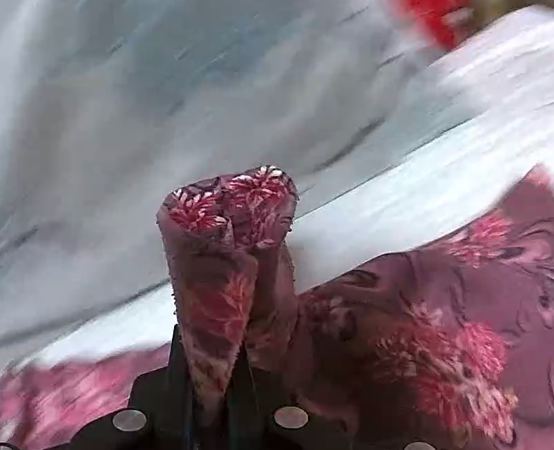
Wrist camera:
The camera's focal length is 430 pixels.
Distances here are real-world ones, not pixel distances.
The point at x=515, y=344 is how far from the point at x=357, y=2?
177 mm
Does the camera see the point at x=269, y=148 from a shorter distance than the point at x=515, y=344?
no
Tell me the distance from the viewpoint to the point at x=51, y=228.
228 mm
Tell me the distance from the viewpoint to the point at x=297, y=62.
201 mm
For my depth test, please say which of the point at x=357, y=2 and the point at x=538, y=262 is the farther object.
the point at x=357, y=2
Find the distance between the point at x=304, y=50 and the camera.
200 mm
